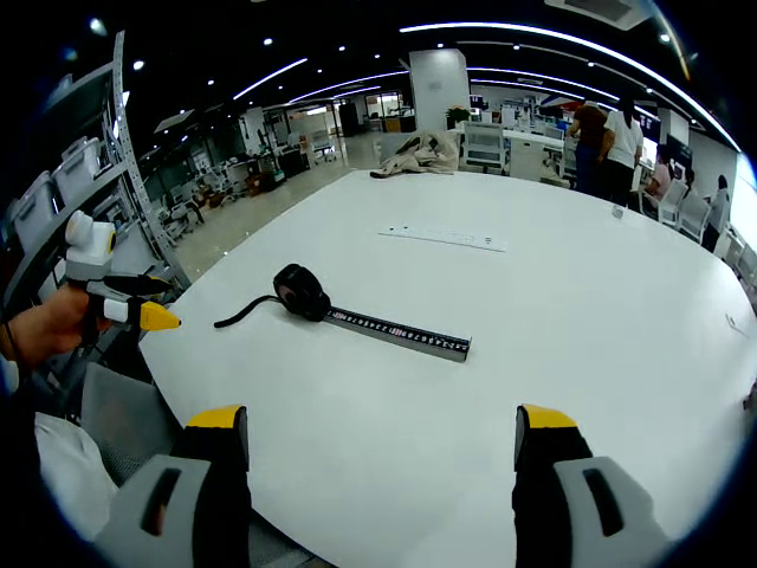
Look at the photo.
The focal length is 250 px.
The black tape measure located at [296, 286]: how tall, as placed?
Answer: 82 mm.
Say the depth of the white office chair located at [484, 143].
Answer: 2461 mm.
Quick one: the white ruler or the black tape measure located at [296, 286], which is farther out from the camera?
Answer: The white ruler.
